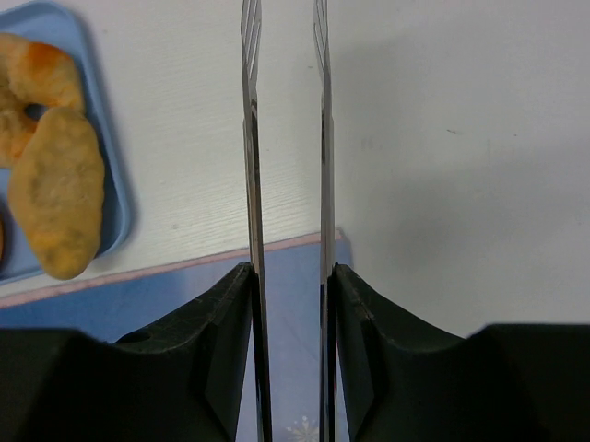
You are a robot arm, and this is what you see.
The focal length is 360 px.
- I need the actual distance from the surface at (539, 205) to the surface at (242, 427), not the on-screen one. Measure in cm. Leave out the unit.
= 29.3
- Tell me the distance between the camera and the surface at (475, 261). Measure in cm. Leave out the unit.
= 27.7
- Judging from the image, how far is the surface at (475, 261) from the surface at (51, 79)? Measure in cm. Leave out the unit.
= 36.1
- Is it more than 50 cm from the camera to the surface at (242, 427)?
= No
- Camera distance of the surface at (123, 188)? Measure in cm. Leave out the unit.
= 29.9
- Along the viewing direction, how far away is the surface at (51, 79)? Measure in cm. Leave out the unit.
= 28.5
